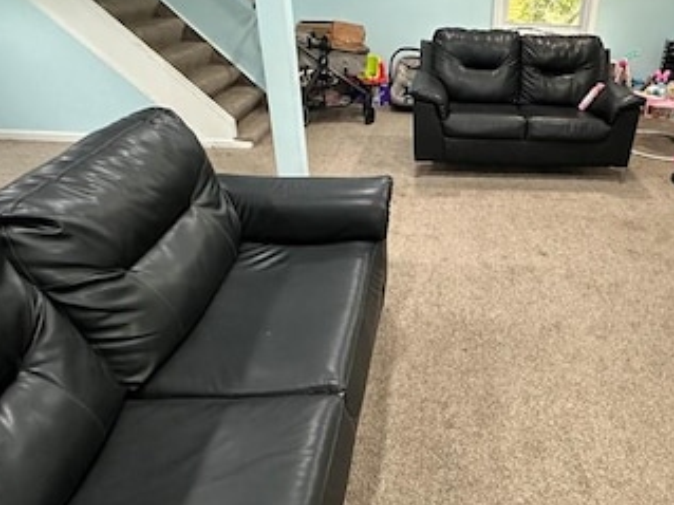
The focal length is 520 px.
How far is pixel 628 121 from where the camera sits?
120 inches

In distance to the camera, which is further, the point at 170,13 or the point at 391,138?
the point at 170,13

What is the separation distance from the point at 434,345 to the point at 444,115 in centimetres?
184

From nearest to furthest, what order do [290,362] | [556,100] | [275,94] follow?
[290,362], [275,94], [556,100]

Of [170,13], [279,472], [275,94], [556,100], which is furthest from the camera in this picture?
[170,13]

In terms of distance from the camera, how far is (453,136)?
3.31 metres

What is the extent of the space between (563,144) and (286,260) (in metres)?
2.26

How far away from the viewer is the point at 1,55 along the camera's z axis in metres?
4.09

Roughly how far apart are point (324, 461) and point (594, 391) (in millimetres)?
1085

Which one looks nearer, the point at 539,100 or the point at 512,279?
the point at 512,279

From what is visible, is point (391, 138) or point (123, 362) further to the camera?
point (391, 138)

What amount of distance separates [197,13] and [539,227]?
375 centimetres

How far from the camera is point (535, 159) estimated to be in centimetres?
326

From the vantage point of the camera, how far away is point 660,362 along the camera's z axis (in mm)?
1739

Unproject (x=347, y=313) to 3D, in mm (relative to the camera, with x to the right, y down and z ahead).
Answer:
(52, 173, 1499)

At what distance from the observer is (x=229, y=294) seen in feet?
5.53

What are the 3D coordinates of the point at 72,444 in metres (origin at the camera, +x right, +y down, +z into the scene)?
(-0.48, 0.37, 1.15)

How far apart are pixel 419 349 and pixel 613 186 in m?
2.12

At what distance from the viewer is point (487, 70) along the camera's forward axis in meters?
3.63

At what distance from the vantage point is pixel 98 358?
1.34 m

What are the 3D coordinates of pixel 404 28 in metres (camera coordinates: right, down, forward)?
(0.72, -2.20, 5.09)

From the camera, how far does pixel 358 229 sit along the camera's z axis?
1.84m

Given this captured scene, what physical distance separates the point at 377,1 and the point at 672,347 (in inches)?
171
